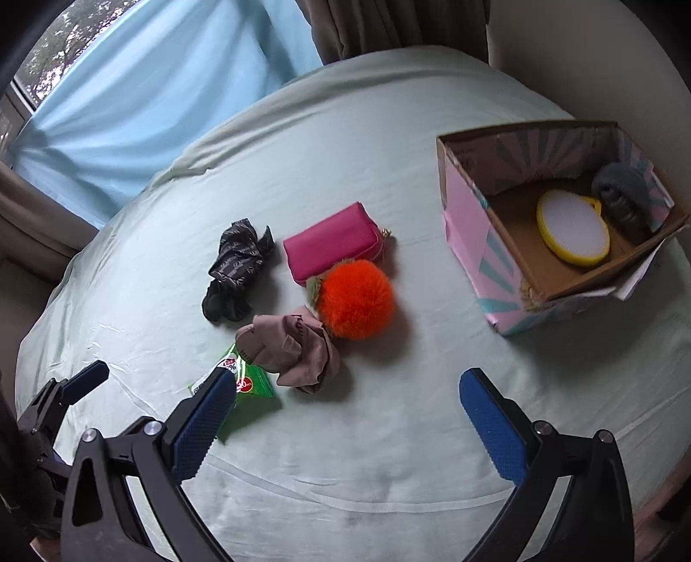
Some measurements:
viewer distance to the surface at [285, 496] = 21.2 centimeters
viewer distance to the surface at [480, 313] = 23.7 centimeters
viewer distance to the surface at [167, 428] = 6.6 centimeters
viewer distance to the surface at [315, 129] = 42.3 centimeters
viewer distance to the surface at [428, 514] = 17.1 centimeters
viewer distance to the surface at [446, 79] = 39.9 centimeters
